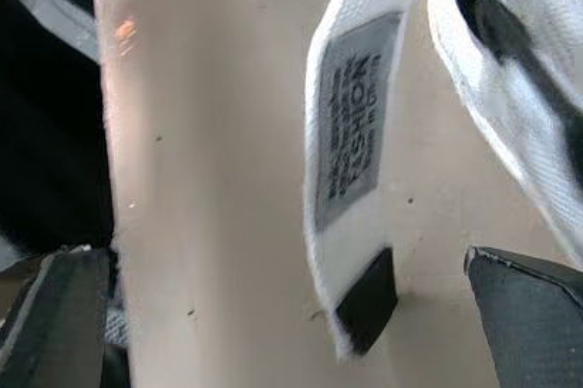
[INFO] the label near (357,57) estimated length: 3.4 cm
